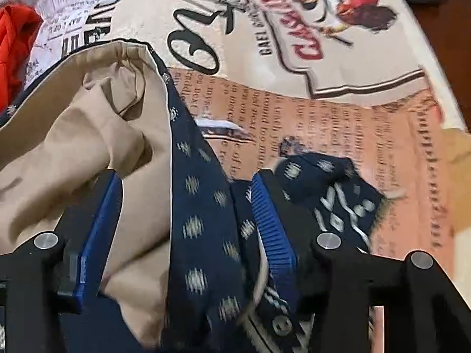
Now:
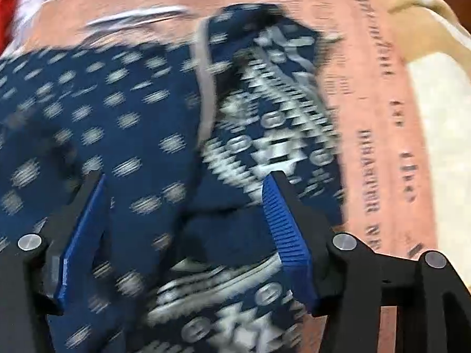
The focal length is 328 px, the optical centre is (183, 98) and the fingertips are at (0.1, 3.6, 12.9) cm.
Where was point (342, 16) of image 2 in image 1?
[404, 163]
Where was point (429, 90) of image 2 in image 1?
[468, 266]
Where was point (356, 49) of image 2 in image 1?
[412, 212]
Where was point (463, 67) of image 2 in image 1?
out of view
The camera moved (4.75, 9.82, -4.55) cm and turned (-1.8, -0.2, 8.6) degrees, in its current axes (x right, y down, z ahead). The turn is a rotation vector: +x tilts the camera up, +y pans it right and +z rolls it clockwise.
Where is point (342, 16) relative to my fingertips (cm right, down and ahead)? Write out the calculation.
Same point in image 1: (404, 163)
Lens distortion: too large to triangulate
Depth: about 28.0 cm
Right of the camera: about 15.2 cm
Down from the camera: about -7.9 cm
From the fingertips = (right, down, depth) - fingertips = (15.2, -7.9, 28.0) - (0.1, 3.6, 12.9) = (15.1, -11.5, 15.1) cm
Between the fingers? no
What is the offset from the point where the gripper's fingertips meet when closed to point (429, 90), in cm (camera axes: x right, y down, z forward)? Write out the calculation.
Same point in image 1: (468, 266)
Lens distortion: too large to triangulate
Depth: about 20.5 cm
Right of the camera: about 19.5 cm
Down from the camera: about -0.6 cm
From the fingertips = (right, down, depth) - fingertips = (19.5, -0.6, 20.5) - (0.1, 3.6, 12.9) = (19.4, -4.2, 7.6) cm
Between the fingers? no
